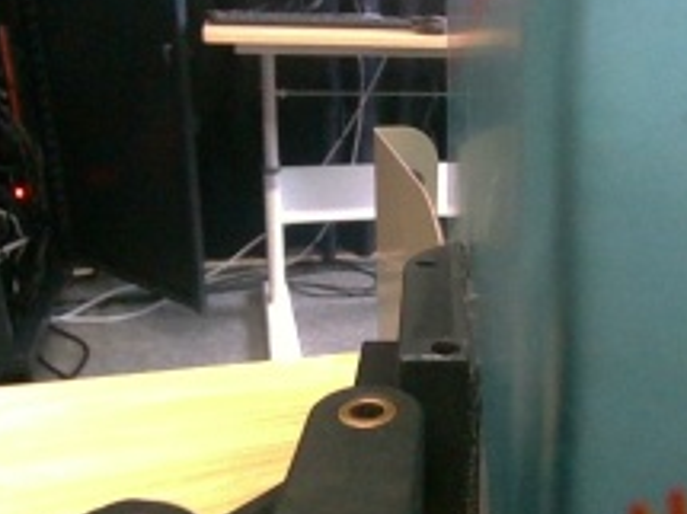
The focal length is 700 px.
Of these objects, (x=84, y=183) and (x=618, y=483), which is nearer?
(x=618, y=483)

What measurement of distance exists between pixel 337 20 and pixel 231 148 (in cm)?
52.4

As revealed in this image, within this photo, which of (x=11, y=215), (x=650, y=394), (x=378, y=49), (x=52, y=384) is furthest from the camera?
(x=11, y=215)

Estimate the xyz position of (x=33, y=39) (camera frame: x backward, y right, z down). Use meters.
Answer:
(-1.799, -0.737, -0.523)

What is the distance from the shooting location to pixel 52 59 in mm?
1778

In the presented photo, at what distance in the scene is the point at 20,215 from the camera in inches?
67.56

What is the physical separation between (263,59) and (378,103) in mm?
395

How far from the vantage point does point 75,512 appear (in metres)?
0.320

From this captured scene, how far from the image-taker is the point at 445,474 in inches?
3.35

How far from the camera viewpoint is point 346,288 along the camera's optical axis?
211.4 cm

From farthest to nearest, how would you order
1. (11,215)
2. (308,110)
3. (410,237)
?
(308,110)
(11,215)
(410,237)

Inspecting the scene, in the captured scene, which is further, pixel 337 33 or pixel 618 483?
pixel 337 33

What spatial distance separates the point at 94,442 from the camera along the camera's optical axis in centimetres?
36.8

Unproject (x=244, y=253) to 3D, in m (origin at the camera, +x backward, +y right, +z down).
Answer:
(-2.060, -0.277, -0.008)

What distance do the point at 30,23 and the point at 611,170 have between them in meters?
1.984

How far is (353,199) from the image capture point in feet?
6.208

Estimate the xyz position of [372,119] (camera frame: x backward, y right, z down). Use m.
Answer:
(-1.944, 0.086, -0.380)

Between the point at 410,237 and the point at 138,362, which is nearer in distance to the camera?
the point at 410,237

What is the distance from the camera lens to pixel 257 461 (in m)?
0.349

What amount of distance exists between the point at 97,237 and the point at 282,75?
2.086 ft

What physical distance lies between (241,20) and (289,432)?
126.5 centimetres

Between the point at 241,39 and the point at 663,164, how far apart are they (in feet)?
4.434

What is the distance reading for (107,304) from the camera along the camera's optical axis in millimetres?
1992
